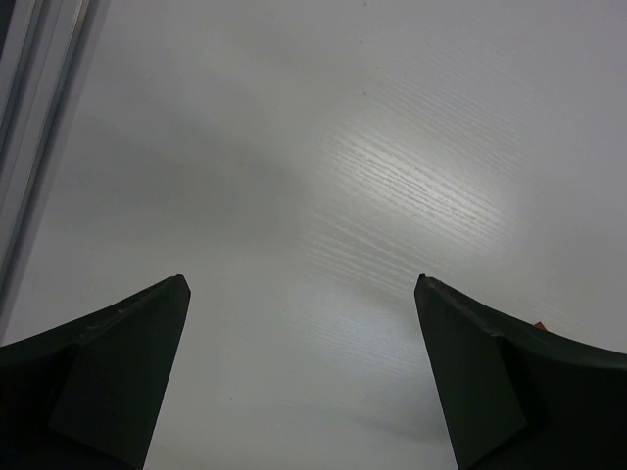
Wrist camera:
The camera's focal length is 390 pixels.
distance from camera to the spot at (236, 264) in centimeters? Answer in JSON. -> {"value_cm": 27.8}
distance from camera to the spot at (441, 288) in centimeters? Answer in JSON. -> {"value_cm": 12.3}
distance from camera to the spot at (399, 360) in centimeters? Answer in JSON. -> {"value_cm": 32.3}
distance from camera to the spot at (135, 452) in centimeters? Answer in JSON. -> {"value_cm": 10.6}
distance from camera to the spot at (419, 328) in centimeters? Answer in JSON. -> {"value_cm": 31.6}
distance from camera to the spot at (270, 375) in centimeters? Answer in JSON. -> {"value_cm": 31.0}
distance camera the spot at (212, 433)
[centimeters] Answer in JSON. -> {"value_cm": 32.0}
